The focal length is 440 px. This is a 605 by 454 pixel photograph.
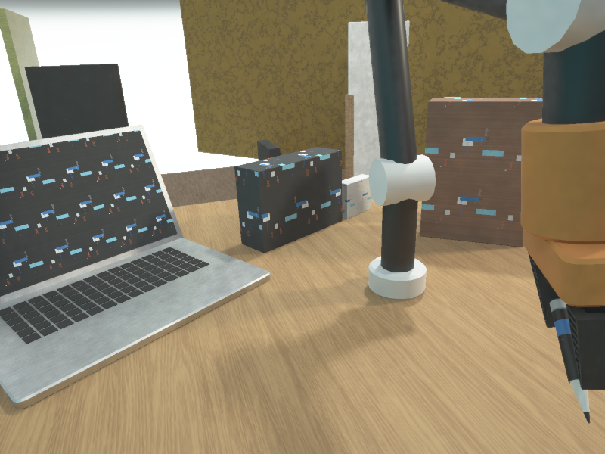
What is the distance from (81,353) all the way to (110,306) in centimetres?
10.0

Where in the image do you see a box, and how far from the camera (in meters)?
(288,197), 0.764 meters

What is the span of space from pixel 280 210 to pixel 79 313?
1.122 ft

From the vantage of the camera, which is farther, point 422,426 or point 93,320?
point 93,320

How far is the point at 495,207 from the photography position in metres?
0.73

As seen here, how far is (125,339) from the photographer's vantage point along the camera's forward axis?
0.51 meters

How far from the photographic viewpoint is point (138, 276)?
0.66 metres

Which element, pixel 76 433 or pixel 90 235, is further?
pixel 90 235

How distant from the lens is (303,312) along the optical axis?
57.5 centimetres

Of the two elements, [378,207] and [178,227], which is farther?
[378,207]

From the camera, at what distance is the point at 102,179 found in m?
0.72

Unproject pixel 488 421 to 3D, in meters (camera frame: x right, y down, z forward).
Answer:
(0.166, 0.174, 0.395)

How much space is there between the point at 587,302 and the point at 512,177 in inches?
19.42

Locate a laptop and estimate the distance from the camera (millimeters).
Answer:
[94, 260], 694 millimeters

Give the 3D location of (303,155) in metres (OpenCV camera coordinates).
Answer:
(0.002, -0.130, 0.805)

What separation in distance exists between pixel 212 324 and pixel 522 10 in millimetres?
457

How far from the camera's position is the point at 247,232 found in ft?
2.53

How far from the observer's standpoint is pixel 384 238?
59.1cm

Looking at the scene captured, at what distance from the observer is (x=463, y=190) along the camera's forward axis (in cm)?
74.1
